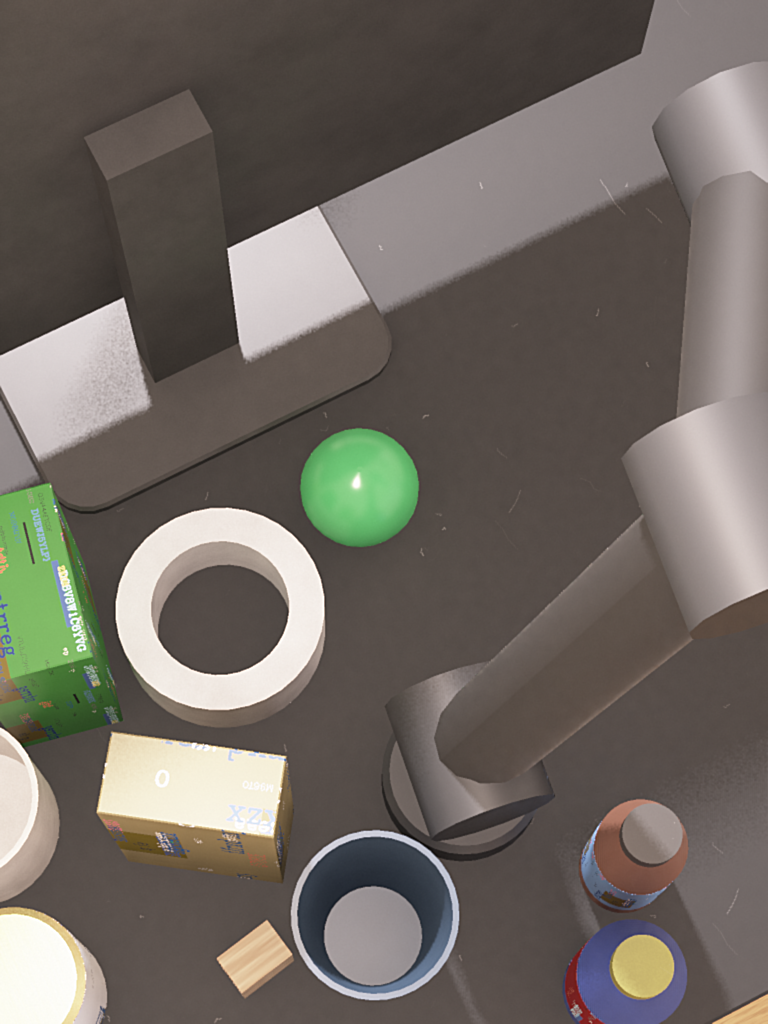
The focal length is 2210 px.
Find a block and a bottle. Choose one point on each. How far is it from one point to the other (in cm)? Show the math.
Block: pixel (255, 959), depth ≈ 116.9 cm
Bottle: pixel (625, 976), depth ≈ 107.4 cm
Gap across the image ≈ 18.5 cm
Depth gap = 116.9 - 107.4 = 9.5 cm
Total distance = √(gap across the image² + depth gap²) = √(18.5² + 9.5²) = 20.8 cm
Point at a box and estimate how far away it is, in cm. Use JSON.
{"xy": [198, 806], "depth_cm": 106.3}
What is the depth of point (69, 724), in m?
1.212
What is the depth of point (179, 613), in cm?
125.9
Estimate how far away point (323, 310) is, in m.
1.304
